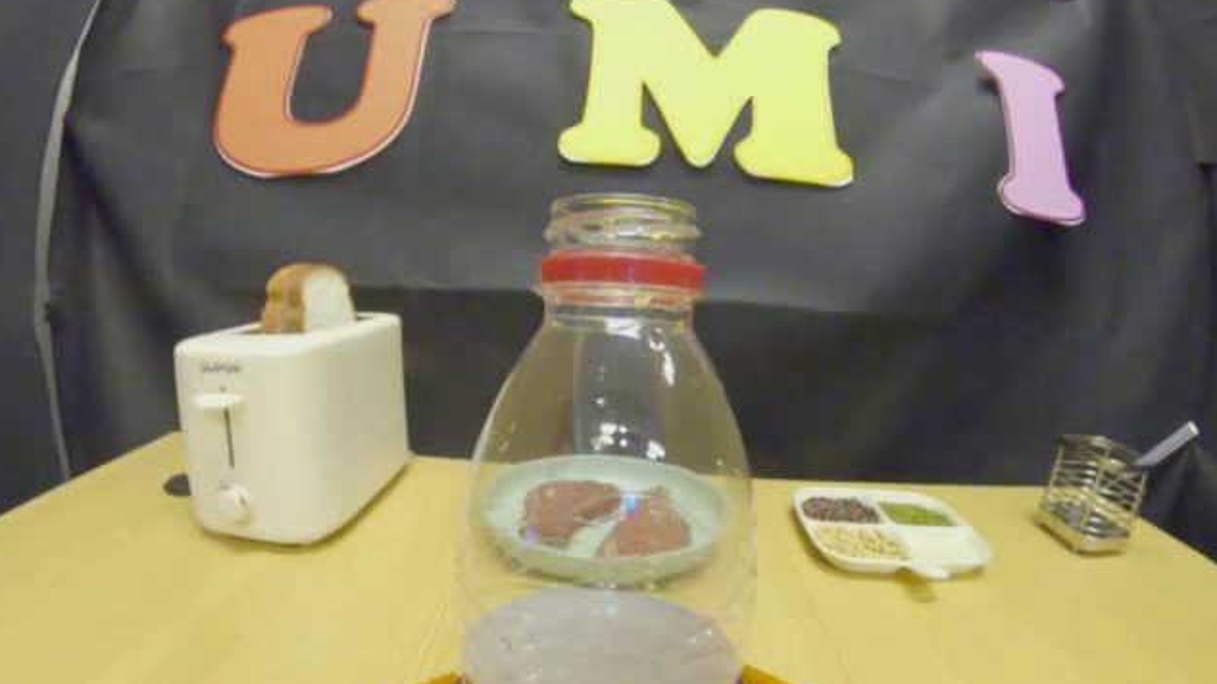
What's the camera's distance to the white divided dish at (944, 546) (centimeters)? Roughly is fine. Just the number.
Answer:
42
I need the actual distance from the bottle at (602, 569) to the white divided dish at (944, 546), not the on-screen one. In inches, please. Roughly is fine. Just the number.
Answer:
17
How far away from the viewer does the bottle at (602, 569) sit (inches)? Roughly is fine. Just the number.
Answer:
4
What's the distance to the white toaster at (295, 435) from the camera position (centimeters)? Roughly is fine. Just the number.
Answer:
40
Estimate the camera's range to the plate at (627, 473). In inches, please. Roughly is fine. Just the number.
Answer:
4
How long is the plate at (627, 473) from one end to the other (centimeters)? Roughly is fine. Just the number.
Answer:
4
